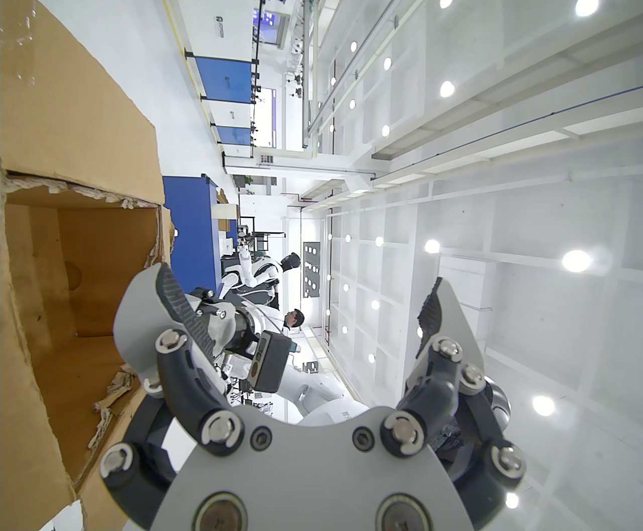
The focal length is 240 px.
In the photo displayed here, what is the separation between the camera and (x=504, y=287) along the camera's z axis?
549.7 centimetres

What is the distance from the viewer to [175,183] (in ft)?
3.559

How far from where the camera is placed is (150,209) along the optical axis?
1.279 ft

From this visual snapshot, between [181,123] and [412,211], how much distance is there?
256.90 inches

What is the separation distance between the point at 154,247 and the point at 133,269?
0.170 feet

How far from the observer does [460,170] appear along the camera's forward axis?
5.866 m

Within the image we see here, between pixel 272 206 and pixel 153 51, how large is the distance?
695.0cm

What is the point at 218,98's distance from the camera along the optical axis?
419.0 centimetres

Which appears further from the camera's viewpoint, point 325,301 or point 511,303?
point 325,301

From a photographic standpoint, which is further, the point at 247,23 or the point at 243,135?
the point at 243,135

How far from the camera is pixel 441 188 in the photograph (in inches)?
266.20

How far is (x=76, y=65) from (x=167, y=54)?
3682 millimetres

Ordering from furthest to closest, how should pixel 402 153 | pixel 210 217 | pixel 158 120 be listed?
pixel 402 153, pixel 158 120, pixel 210 217

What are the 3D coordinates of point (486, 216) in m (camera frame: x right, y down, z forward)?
(4.234, -1.348, 5.723)

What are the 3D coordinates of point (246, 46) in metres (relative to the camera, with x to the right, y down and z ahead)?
(-0.907, -3.073, 3.109)

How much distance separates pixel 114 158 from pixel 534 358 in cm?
705.0

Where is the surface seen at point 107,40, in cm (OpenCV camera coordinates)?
(-143.7, -161.5, 148.8)

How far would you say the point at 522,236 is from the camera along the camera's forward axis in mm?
5028

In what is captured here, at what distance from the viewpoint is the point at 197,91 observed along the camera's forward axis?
3903mm

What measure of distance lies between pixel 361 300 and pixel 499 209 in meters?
5.652

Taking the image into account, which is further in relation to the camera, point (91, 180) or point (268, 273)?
point (268, 273)

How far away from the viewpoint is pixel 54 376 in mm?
284

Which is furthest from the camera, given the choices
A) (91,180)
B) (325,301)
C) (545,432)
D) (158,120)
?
(325,301)
